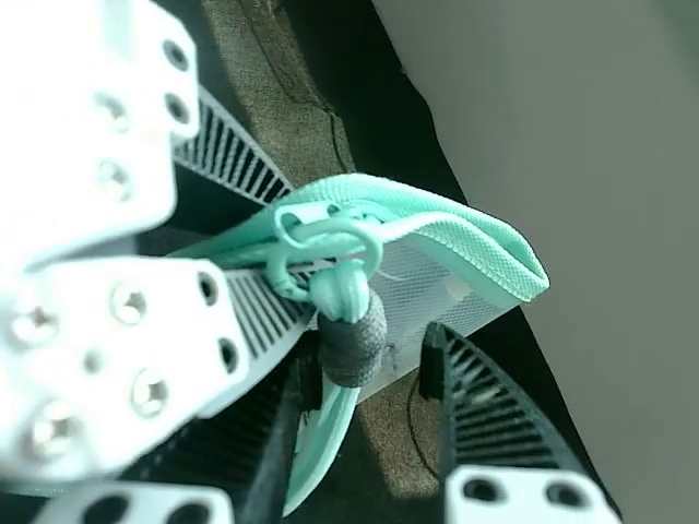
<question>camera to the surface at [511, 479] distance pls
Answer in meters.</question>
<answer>0.079 m.</answer>
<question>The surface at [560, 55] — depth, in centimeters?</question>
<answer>35.7 cm.</answer>
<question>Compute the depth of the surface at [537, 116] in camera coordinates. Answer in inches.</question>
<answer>15.1 in.</answer>
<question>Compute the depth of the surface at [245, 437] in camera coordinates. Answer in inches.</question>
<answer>3.6 in.</answer>
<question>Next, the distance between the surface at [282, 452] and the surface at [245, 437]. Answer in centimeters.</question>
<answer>1.0 cm.</answer>
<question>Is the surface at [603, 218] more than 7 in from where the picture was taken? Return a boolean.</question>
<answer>True</answer>
